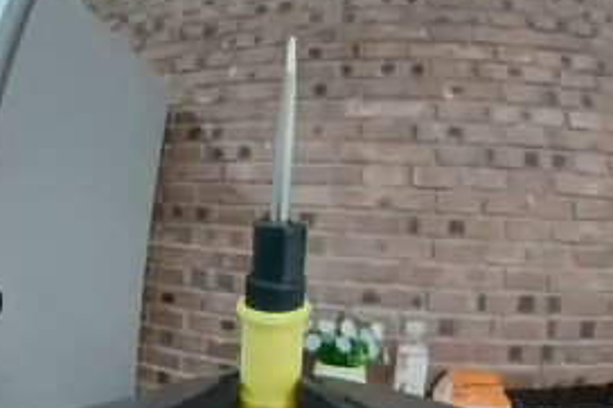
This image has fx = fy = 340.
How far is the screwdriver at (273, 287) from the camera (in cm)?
10.4
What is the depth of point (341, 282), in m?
0.81
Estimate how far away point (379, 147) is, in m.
0.83
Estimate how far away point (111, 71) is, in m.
0.69
